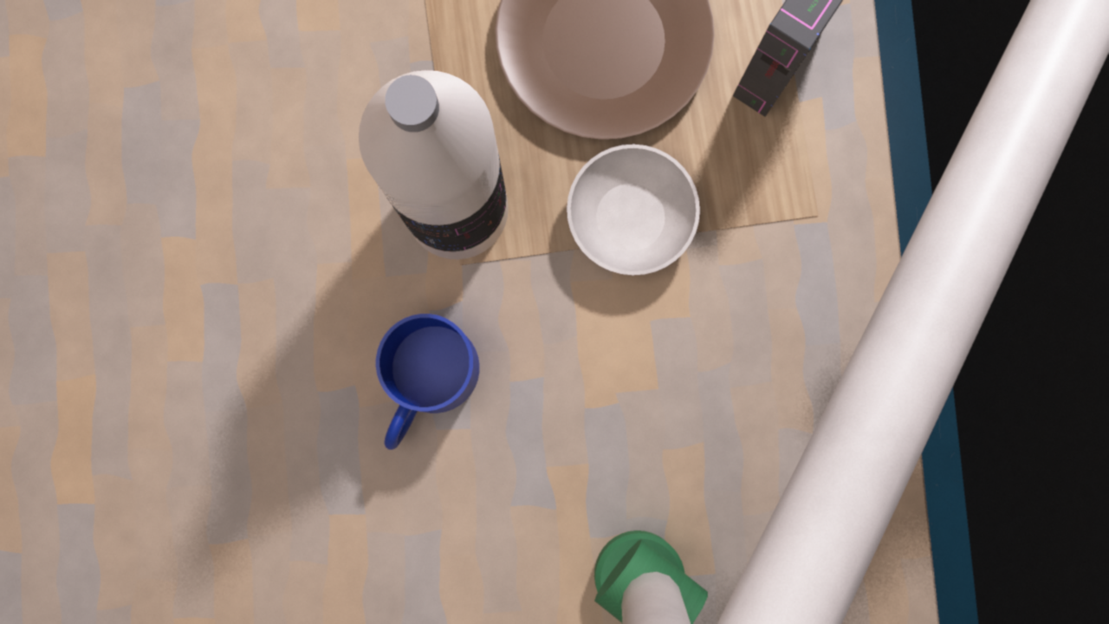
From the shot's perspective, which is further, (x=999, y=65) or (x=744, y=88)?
(x=744, y=88)

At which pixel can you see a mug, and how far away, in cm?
(424, 369), 94.1 cm

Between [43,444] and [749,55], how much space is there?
68.5 centimetres

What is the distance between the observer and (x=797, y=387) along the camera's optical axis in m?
0.943

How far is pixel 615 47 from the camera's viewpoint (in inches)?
38.21

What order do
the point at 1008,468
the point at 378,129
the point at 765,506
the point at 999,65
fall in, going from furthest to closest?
the point at 1008,468, the point at 765,506, the point at 378,129, the point at 999,65

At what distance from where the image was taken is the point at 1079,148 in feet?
3.940

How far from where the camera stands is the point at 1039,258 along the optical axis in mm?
1315

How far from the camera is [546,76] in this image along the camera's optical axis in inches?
37.96

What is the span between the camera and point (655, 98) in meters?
0.958

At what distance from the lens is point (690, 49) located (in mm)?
960

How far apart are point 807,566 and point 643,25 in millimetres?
649

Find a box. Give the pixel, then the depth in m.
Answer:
(783, 51), 0.827 m

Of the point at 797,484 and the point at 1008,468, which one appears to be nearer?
the point at 797,484

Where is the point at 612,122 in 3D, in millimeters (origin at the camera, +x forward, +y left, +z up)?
(951, -49, 161)

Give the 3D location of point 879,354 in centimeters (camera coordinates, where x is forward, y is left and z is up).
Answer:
(45.6, -13.2, -1.7)

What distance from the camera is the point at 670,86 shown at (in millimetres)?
958

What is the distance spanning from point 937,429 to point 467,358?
0.933 metres

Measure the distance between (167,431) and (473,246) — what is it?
30.2 cm
